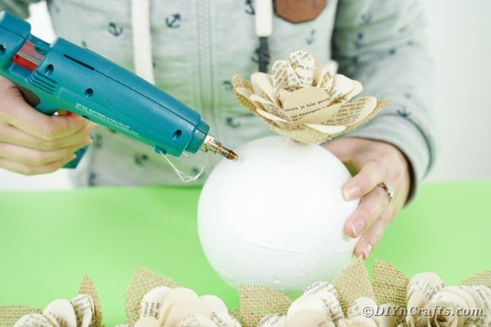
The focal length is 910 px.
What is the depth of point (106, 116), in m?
0.661
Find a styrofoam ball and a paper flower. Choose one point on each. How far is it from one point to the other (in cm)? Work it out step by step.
Styrofoam ball: at (277, 216), depth ~ 65.0 cm
Paper flower: at (306, 100), depth ~ 64.0 cm
Difference in the image plane ~ 8.5 cm
Depth difference = 65.0 - 64.0 = 1.0 cm
Total distance = sqrt(difference in the image plane**2 + depth difference**2) = sqrt(8.5**2 + 1.0**2) = 8.6 cm
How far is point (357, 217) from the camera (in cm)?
67.3
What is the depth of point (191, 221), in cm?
85.1
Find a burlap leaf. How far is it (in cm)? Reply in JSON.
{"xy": [353, 284], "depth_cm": 58.7}
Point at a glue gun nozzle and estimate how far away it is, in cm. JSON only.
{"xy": [218, 148], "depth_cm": 67.0}
